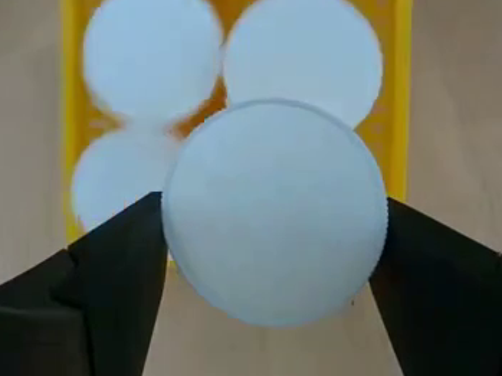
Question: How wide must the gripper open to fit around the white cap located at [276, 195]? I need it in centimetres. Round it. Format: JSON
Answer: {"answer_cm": 4}

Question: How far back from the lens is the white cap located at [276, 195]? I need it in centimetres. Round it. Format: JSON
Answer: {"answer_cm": 9}

